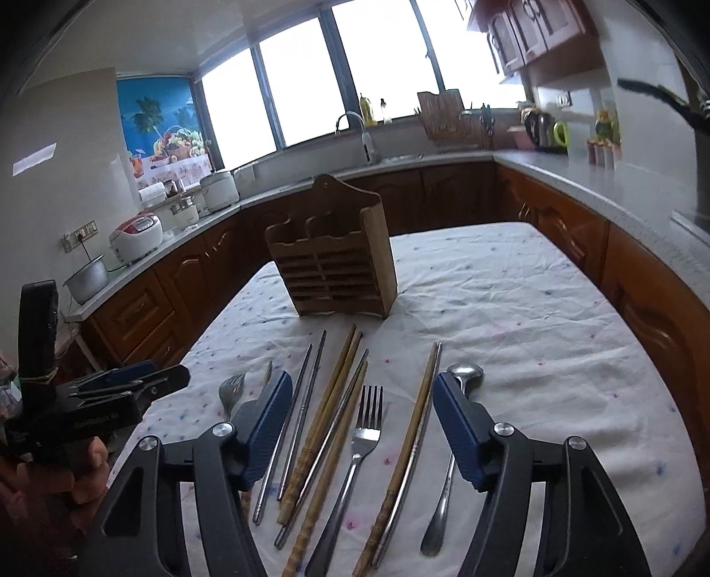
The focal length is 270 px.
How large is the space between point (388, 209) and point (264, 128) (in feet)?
4.73

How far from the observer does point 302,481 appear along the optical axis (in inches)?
6.94

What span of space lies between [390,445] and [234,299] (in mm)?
446

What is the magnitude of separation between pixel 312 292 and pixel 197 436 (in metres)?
0.24

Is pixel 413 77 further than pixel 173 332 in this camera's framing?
Yes

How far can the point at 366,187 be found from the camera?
125.9 centimetres

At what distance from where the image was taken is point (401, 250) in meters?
0.51

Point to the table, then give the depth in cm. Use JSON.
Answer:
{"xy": [532, 310], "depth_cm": 27.9}

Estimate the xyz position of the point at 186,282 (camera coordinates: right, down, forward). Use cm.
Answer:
(-82.6, -10.3, 111.1)

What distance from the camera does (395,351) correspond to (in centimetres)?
29.0

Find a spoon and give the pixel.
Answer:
(461, 377)

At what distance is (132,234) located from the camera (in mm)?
919

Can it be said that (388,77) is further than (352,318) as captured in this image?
Yes

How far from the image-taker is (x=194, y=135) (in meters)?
1.72

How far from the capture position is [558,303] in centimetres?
27.4

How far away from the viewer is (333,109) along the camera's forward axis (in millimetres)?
1656

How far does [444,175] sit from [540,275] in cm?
98.6

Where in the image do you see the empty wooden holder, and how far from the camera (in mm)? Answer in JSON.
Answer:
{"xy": [333, 262], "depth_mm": 325}

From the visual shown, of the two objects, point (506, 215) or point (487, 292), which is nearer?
point (487, 292)

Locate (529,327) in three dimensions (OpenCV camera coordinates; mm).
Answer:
(187, 26, 259)
